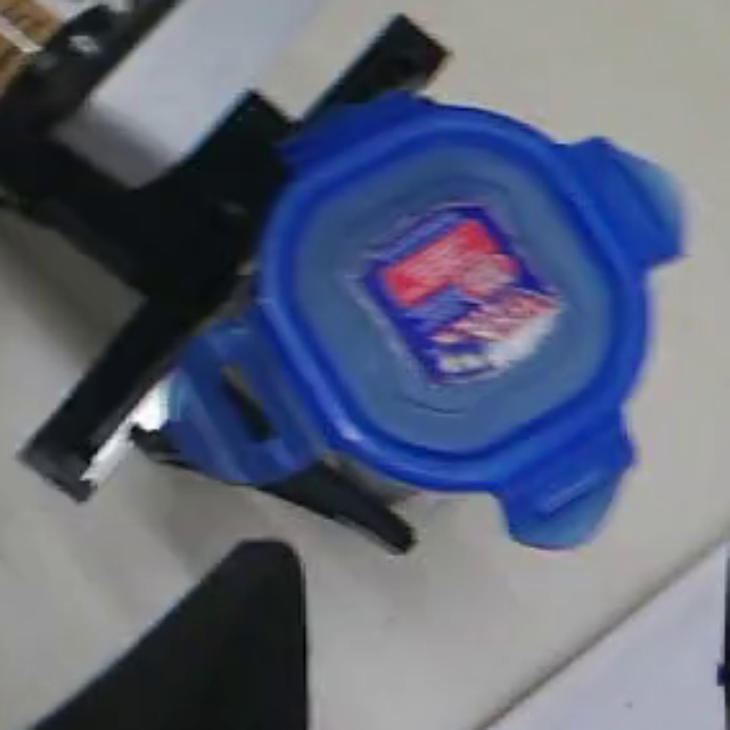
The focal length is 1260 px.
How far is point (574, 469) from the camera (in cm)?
27.9
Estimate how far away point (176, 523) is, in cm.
43.1
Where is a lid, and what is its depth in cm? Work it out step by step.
Location: (453, 260)
Opposite edges: (259, 266), (641, 358)
Apparent size = sqrt((641 - 259)^2 + (358 - 266)^2) = 393 px
Actual size: about 8.7 cm
Depth = focal length * actual size / apparent size = 1260 * 8.7 / 393 = 27.9 cm
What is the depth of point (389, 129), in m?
0.295
